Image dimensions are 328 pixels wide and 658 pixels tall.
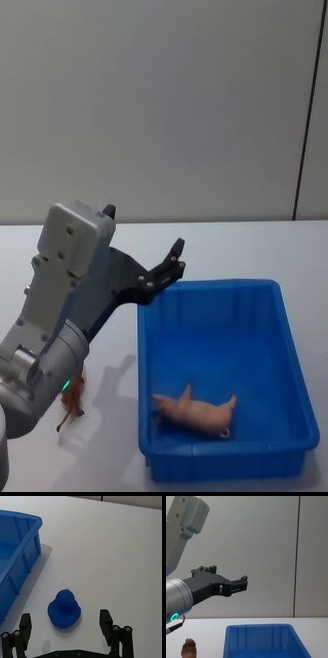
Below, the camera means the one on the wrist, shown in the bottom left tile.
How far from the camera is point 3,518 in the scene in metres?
0.28

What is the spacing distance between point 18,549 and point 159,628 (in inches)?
9.18

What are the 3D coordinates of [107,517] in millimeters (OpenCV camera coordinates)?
(64, -144, 410)

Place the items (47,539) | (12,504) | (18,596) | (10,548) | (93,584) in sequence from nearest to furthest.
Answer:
(18,596)
(93,584)
(10,548)
(47,539)
(12,504)

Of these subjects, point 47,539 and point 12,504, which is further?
point 12,504

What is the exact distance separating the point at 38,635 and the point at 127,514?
351mm

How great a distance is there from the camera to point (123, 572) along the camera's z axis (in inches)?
12.24

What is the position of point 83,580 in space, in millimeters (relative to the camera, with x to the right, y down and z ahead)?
(3, 6, 293)

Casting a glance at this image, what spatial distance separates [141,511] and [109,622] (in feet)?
1.19

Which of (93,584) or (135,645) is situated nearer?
(135,645)

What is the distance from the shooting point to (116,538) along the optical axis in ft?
1.21

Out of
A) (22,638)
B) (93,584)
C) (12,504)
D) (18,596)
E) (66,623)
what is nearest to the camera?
(22,638)

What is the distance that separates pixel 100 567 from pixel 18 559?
15.2 cm

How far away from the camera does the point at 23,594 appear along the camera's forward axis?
0.864ft

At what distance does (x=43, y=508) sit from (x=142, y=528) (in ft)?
0.81

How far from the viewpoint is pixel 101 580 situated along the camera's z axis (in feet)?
0.97

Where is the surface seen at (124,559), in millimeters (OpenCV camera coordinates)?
(82, -34, 331)

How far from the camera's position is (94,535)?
369 millimetres

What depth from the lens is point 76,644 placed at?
22.6 cm

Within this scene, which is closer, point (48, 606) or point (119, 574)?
point (48, 606)

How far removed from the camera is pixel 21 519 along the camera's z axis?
27.6cm

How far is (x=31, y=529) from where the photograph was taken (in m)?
0.26

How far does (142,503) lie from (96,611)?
1.110ft
